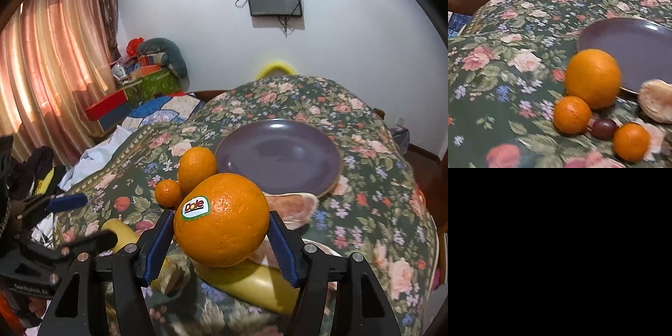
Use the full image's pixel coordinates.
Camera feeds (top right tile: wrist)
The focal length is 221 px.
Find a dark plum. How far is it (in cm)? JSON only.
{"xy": [603, 128], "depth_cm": 21.1}
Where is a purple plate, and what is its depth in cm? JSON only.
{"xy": [649, 49], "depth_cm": 33.3}
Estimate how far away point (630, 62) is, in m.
0.306
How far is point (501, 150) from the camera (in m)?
0.183
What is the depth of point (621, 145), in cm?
18.7
